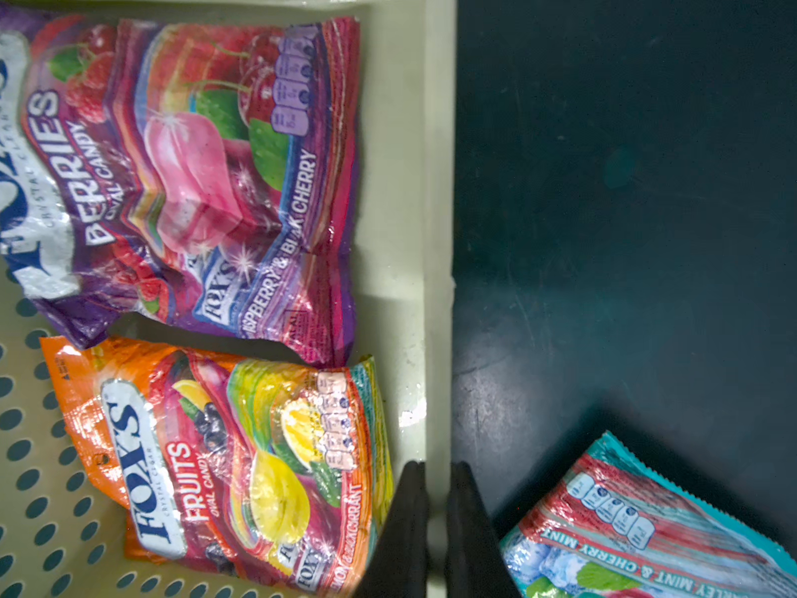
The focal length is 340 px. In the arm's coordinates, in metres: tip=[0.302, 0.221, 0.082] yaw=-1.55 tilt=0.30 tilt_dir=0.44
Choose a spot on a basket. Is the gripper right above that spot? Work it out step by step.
Basket: pixel (36, 530)
Spot straight below the gripper: (450, 373)
Gap right in the image ≈ -0.196 m
Gap up in the image ≈ -0.070 m
Image right, in the arm's axes = (cos(yaw), sin(yaw)) = (cos(-1.55), sin(-1.55)) = (0.021, -1.000)
Image up, in the arm's axes = (-sin(yaw), cos(yaw)) = (1.000, 0.021)
Move = gap right × image right + gap up × image up = -0.196 × (0.021, -1.000) + (-0.070) × (1.000, 0.021) = (-0.074, 0.195) m
New position = tip + move = (0.302, 0.221) + (-0.074, 0.195) = (0.228, 0.416) m
Length of the move = √((-0.074)² + 0.195²) = 0.209 m
Lined up (within 0.02 m)? 0.209 ≥ 0.02, so no
